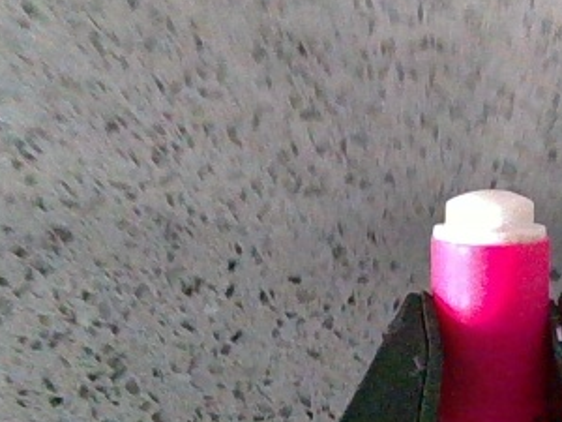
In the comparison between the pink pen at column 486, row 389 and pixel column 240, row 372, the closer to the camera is the pink pen at column 486, row 389.
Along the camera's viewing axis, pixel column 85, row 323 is 6.3 in out.
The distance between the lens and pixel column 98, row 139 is 6.2 in.
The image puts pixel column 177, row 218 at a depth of 6.1 in.
